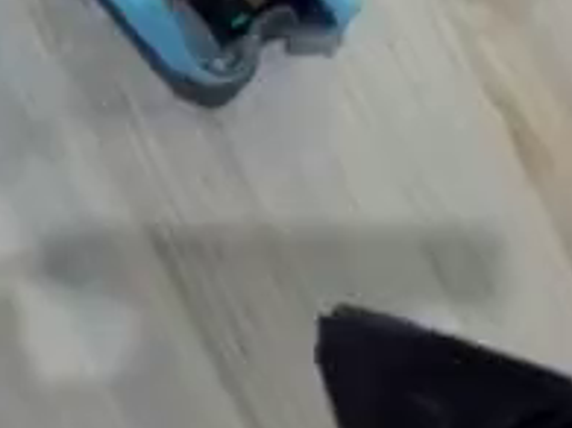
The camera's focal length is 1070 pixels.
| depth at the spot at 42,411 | 40.2 cm. |
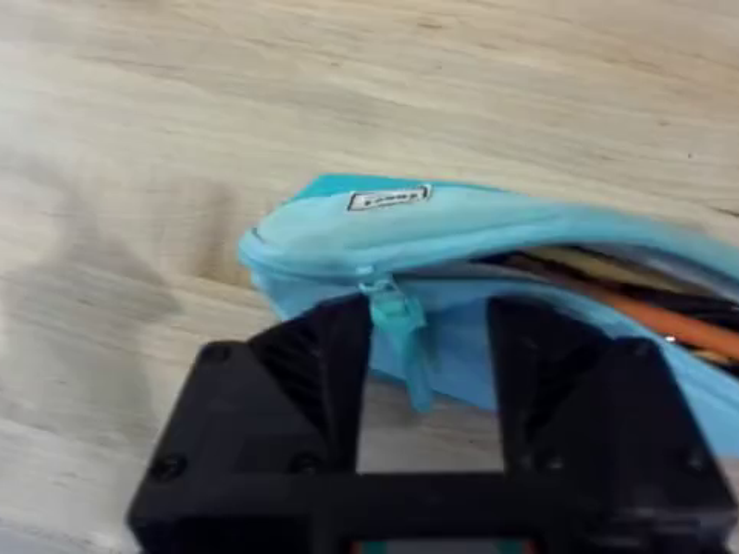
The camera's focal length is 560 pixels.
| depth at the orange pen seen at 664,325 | 21.1 cm. |
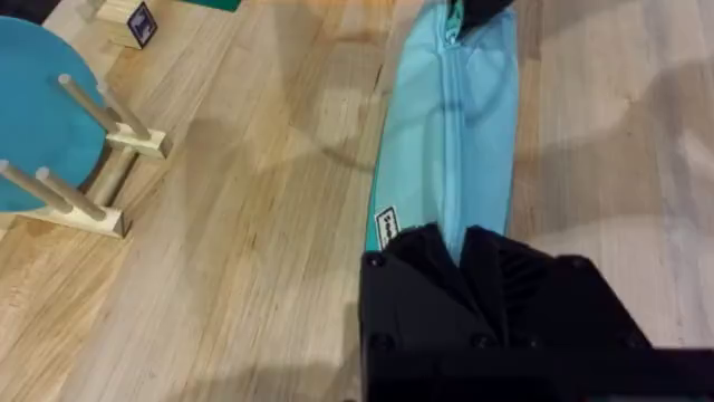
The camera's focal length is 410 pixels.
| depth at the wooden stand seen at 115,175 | 29.9 cm. |
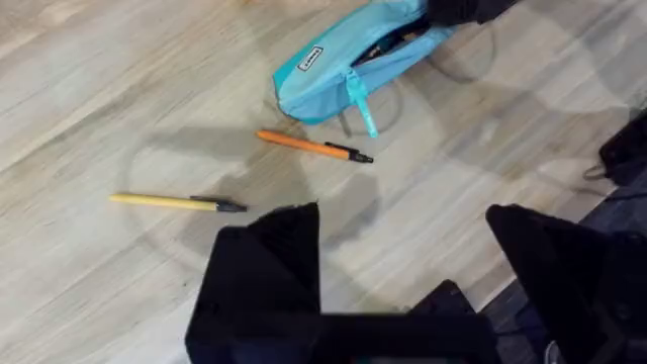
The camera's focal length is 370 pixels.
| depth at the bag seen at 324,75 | 36.1 cm. |
